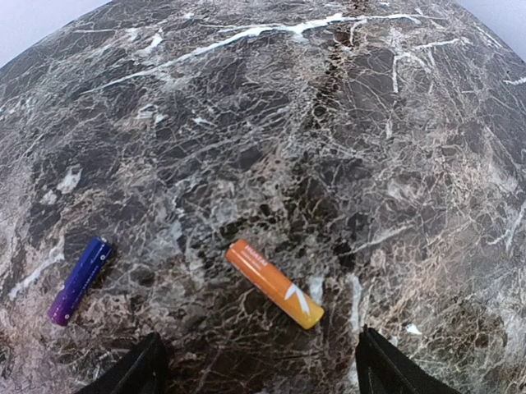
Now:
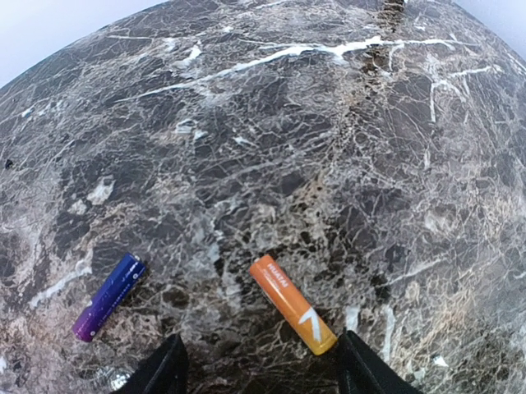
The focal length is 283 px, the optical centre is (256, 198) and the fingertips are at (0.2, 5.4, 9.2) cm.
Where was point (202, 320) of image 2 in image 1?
[168, 296]
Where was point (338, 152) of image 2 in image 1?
[296, 125]
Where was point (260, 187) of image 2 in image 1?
[219, 164]
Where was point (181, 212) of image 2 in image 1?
[144, 193]
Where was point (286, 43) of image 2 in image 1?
[245, 24]
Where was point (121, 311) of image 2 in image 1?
[92, 293]
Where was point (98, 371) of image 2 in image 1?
[75, 354]
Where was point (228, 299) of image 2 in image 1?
[191, 274]
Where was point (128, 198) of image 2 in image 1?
[95, 184]
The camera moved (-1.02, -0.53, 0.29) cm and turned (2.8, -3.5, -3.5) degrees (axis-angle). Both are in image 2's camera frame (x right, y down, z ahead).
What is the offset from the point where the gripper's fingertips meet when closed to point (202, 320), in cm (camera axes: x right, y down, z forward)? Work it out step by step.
Same point in image 1: (168, 296)
Lens distortion: too large to triangulate
Depth by eye ≈ 10.2 cm
Right of the camera ≈ -2.1 cm
Down from the camera ≈ 4.8 cm
Offset = (right, down, depth) − fingertips = (-2.1, 4.8, 10.2) − (0.2, 5.4, 9.2) = (-2.3, -0.6, 1.0) cm
Between the fingers? maybe
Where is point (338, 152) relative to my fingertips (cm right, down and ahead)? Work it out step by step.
Same point in image 1: (296, 125)
Lens distortion: too large to triangulate
Depth by eye ≈ 13.5 cm
Right of the camera ≈ 4.1 cm
Down from the camera ≈ -2.3 cm
Offset = (right, down, depth) − fingertips = (4.1, -2.3, 13.5) − (0.2, 5.4, 9.2) = (3.9, -7.7, 4.3) cm
Between the fingers? no
